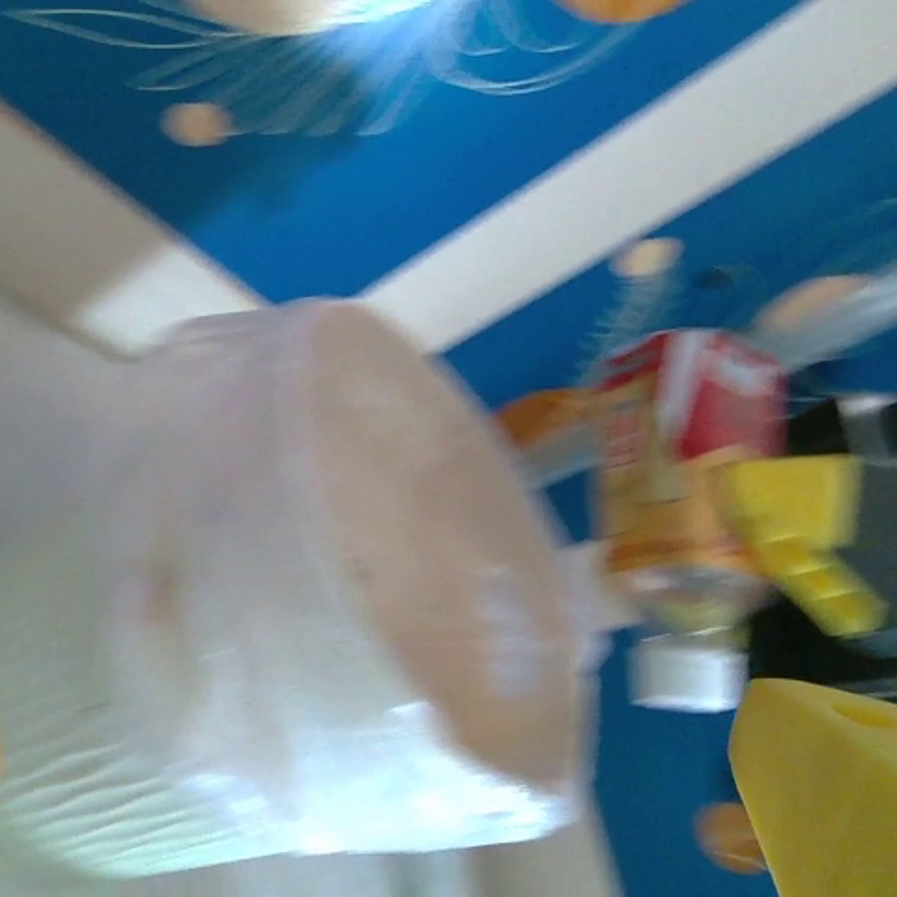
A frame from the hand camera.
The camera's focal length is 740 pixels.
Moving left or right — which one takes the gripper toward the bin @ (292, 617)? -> left
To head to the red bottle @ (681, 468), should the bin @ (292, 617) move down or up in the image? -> up
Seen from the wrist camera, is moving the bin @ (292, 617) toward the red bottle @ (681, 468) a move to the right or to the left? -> right
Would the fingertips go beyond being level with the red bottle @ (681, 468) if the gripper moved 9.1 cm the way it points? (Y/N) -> N
